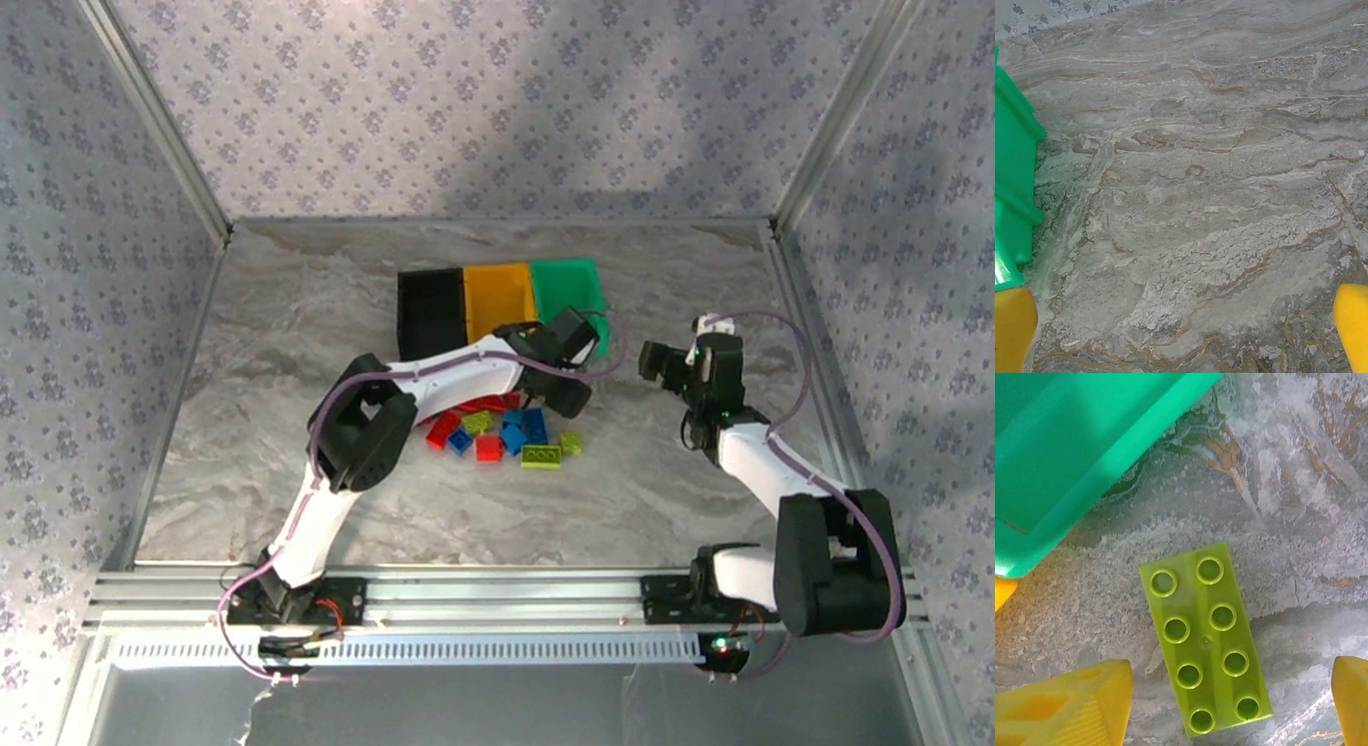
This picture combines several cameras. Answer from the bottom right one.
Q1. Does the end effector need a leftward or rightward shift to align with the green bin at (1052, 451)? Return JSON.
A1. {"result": "left"}

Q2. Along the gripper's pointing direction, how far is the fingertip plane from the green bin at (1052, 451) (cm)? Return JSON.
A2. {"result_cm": 1.6}

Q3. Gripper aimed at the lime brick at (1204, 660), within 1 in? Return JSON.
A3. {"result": true}

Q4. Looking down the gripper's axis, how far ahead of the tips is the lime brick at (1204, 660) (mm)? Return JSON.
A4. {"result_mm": 12}

